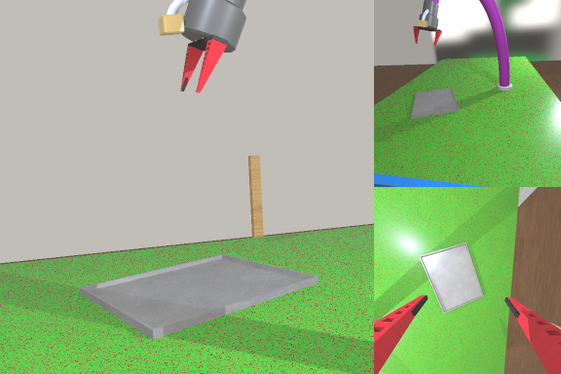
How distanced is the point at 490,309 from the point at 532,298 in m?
1.691

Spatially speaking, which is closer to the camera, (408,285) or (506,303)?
(408,285)

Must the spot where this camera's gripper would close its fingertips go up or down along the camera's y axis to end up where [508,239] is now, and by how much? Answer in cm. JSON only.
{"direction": "up", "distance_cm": 24.2}

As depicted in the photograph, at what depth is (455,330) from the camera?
38.3cm

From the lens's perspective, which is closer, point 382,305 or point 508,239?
point 382,305

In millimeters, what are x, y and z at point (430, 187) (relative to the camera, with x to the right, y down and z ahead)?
(-155, -390, 310)

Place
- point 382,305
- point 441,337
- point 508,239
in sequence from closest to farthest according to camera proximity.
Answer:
point 382,305 → point 441,337 → point 508,239

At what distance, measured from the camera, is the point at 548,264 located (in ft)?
5.139

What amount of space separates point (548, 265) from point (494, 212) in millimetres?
1988

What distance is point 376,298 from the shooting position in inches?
11.94

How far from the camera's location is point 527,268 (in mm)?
1470

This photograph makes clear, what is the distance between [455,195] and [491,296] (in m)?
0.515

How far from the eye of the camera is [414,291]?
32.9 centimetres

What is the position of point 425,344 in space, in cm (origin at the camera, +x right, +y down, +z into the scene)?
(-20.5, 31.0, 35.7)

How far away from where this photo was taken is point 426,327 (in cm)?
35.2

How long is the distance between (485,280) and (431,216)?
0.382 m

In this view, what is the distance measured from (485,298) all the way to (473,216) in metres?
0.413

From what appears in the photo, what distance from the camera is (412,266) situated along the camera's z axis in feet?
1.049

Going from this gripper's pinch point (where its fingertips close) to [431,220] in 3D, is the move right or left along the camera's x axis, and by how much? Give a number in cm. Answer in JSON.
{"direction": "left", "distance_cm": 15.8}

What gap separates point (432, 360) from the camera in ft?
1.215

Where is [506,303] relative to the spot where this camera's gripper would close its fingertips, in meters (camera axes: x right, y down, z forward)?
(0.226, 0.119, 0.353)

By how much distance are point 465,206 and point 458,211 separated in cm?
3.9

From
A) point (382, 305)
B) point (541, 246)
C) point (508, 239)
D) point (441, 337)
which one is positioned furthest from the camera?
point (541, 246)

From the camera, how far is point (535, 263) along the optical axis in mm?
1501

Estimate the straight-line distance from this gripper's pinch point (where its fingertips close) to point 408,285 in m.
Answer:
0.355

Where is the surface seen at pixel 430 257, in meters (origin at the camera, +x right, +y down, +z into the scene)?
(-0.166, -0.103, 0.328)

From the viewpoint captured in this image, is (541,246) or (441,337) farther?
(541,246)
